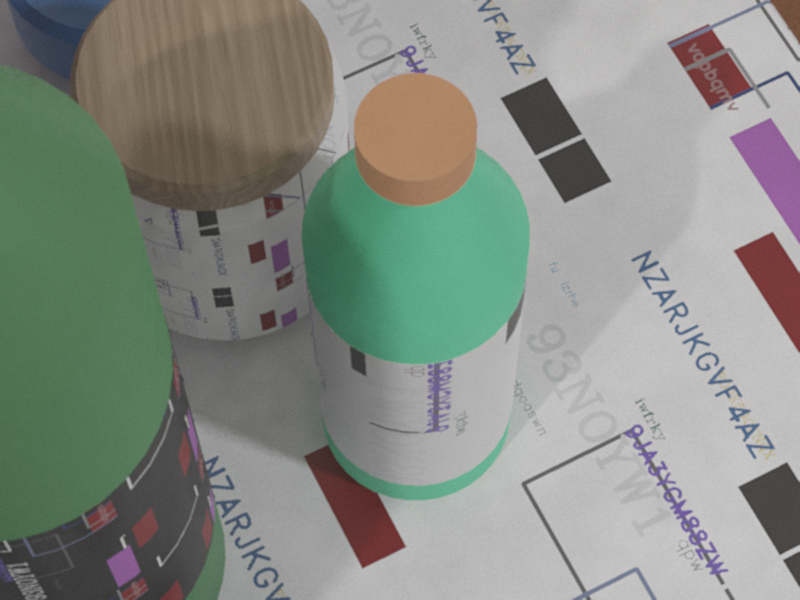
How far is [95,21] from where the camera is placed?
612 mm

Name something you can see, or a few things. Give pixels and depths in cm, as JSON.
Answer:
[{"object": "bottle", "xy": [416, 293], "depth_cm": 53.1}]

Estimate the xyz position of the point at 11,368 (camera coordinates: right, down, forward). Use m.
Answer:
(-0.079, 0.014, 0.422)

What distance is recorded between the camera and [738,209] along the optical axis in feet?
2.308

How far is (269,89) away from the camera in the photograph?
0.602 metres

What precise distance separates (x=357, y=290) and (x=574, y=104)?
0.684 feet

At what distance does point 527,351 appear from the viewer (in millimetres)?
682

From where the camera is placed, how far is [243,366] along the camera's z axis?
681 mm

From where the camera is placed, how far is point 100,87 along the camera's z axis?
60.3 centimetres

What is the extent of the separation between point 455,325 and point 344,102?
109mm

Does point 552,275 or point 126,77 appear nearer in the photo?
point 126,77

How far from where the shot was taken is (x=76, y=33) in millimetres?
695

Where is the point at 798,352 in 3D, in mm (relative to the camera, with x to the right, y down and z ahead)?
(131, 17, 682)

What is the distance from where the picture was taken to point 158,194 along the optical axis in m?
0.595

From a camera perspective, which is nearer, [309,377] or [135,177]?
[135,177]

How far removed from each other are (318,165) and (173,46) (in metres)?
0.055

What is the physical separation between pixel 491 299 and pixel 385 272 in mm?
31

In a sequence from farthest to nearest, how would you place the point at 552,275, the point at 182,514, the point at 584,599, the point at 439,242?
the point at 552,275 → the point at 584,599 → the point at 182,514 → the point at 439,242
